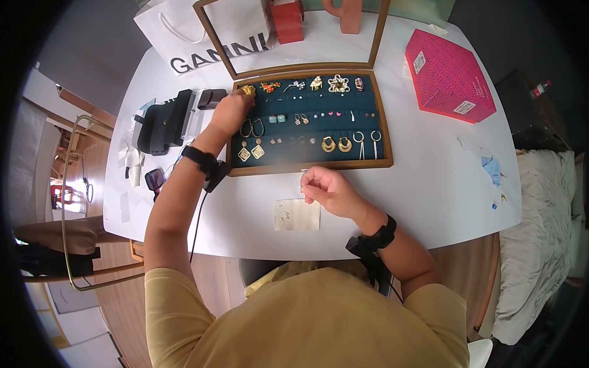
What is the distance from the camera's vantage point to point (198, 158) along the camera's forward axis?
302 mm

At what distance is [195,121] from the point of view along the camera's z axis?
445mm

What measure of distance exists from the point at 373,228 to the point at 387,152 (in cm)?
16.1

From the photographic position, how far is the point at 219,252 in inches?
15.73

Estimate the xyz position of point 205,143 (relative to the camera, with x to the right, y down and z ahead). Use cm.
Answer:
(-16.0, -7.3, 31.3)

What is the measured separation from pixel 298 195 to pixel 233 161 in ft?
0.52

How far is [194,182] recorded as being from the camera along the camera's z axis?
0.970ft

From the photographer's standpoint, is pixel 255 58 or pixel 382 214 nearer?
pixel 382 214

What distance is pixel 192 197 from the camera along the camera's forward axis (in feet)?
0.99

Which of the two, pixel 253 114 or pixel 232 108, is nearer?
pixel 232 108

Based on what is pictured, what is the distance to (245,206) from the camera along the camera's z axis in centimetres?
41.3

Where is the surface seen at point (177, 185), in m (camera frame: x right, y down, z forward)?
(-0.192, 0.002, 0.273)

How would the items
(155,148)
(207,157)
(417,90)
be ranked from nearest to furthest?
(207,157) → (417,90) → (155,148)

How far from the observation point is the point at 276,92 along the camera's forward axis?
417mm

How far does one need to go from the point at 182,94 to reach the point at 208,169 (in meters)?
0.32

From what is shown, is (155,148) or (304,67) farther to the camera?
(155,148)

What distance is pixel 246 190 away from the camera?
1.372ft

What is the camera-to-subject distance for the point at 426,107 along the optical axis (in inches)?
14.31

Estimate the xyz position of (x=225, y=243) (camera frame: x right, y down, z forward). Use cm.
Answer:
(-15.7, 13.4, 40.2)

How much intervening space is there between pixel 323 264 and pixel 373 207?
8.43 inches

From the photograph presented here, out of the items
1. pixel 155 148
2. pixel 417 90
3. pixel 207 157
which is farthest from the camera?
pixel 155 148

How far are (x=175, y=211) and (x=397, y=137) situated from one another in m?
0.47

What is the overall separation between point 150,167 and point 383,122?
628mm
